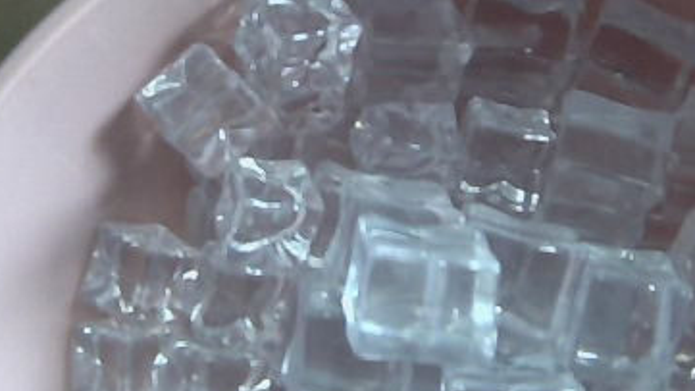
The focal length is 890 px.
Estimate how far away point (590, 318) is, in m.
0.18
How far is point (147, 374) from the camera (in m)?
0.19
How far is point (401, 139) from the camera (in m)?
0.18
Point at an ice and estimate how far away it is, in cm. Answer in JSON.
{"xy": [208, 114], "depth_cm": 18.1}
